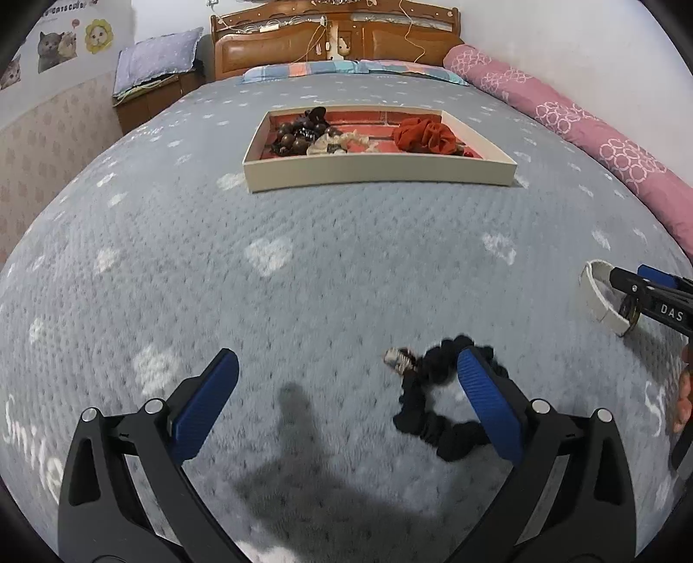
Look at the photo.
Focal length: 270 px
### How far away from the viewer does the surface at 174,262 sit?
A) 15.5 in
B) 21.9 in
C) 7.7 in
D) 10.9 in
C

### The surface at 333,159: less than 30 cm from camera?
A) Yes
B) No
A

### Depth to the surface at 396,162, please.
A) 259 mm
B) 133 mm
A

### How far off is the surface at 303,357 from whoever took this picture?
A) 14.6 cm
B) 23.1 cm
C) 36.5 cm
A

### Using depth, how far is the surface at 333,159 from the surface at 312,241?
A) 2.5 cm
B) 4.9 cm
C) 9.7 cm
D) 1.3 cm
C

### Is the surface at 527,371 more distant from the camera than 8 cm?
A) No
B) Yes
B

